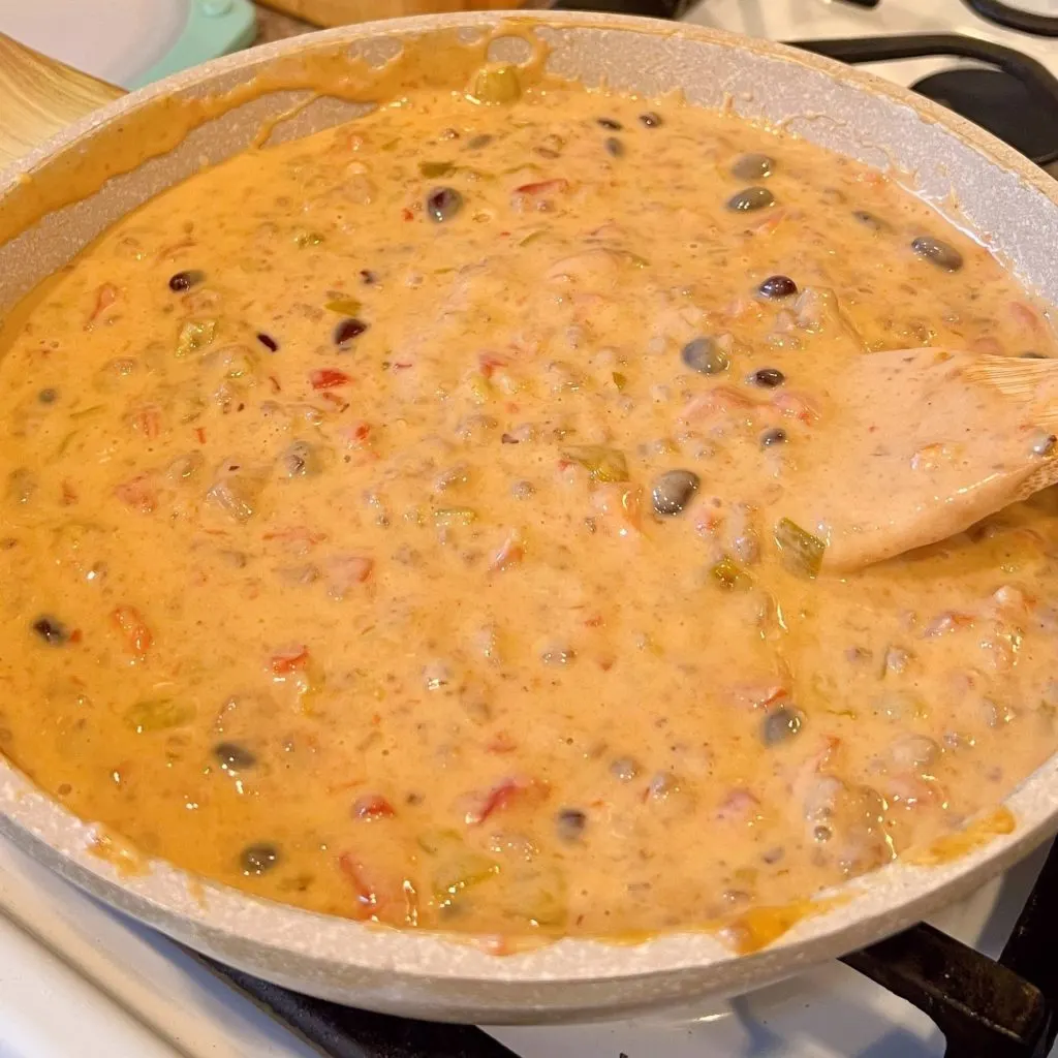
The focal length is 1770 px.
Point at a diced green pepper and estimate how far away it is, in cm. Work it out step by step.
Position in the image: (454, 866)
Endpoints: (428, 832), (471, 885)
Size in the image = sqrt((471 - 428)^2 + (885 - 832)^2) = 68 px
True size: about 1.6 cm
Distance from the camera = focal length * true size / size in the image = 1770 * 1.6 / 68 = 41.6 cm
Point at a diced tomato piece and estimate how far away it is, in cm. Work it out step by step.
Position in the image: (503, 798)
Endpoints: (464, 817), (541, 783)
Size in the image = sqrt((541 - 464)^2 + (817 - 783)^2) = 84 px
True size: about 2.1 cm
Distance from the camera = focal length * true size / size in the image = 1770 * 2.1 / 84 = 44.2 cm
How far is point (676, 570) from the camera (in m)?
0.476
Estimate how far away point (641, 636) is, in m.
0.462
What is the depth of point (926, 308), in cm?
55.7
